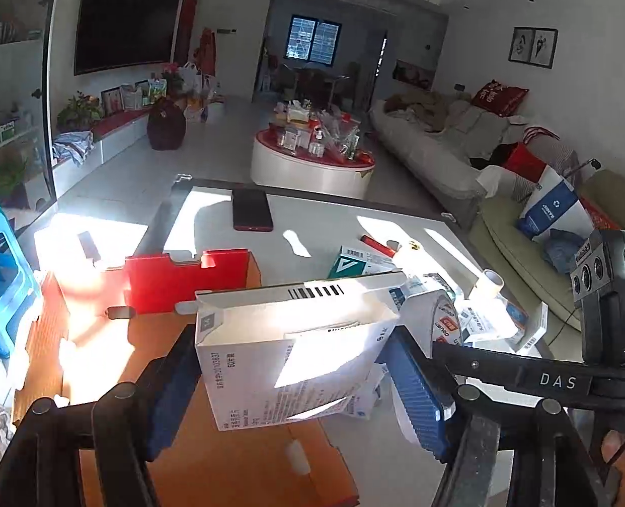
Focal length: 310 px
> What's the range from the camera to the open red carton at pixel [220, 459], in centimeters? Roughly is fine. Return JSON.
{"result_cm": 23}
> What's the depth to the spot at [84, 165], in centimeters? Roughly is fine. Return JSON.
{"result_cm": 147}
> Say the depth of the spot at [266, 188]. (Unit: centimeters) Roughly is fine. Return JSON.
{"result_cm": 72}
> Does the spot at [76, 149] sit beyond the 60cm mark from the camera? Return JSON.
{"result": true}
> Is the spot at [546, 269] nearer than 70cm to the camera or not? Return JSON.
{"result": false}
